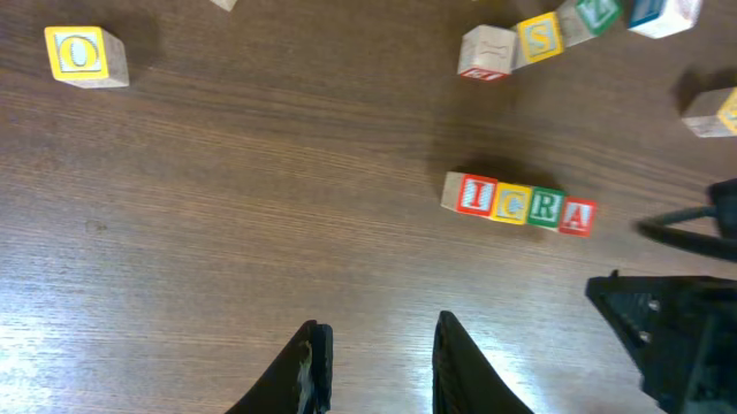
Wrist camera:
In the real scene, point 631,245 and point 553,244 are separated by 8.5 cm, point to point.
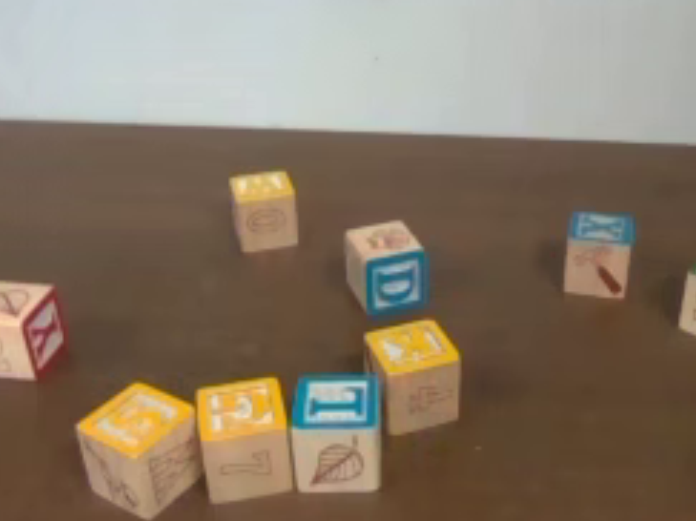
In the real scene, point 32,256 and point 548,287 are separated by 27.2 cm, point to point.
